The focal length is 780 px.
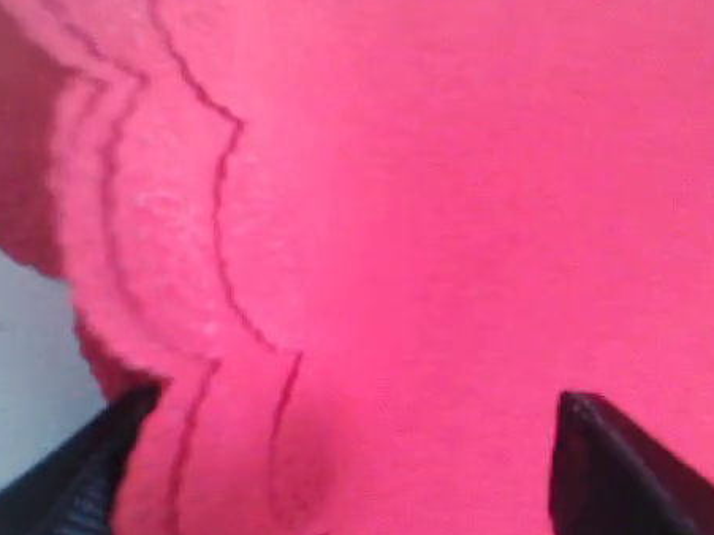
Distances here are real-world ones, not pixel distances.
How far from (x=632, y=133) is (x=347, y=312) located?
63 millimetres

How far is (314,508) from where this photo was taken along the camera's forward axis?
13.8 centimetres

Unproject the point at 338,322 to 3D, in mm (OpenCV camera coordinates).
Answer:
(-3, 9, 132)

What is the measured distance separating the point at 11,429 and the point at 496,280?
0.272 ft

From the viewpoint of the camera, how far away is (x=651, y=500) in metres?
0.087

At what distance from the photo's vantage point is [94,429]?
10.1 centimetres

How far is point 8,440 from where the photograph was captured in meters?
0.118

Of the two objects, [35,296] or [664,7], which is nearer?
[35,296]

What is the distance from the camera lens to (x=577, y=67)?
0.134 m

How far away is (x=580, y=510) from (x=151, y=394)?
61 millimetres

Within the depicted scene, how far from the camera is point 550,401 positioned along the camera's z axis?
15.4cm

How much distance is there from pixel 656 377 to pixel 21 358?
0.122m

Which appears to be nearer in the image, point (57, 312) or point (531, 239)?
point (57, 312)

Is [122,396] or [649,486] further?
[122,396]

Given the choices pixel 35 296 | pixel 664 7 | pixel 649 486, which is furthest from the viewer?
pixel 664 7

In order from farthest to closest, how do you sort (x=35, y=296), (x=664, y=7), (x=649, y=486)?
(x=664, y=7) → (x=35, y=296) → (x=649, y=486)

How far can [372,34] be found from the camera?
0.120m

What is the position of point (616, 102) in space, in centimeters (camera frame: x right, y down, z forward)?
(4.7, -3.0, 14.0)

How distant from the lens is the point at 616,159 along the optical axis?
0.471 ft

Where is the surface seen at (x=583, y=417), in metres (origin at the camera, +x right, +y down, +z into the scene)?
(0.031, 0.020, 0.107)

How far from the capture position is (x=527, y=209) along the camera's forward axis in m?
0.140

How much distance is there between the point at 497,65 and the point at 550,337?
0.053 metres

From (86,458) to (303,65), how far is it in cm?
6.3
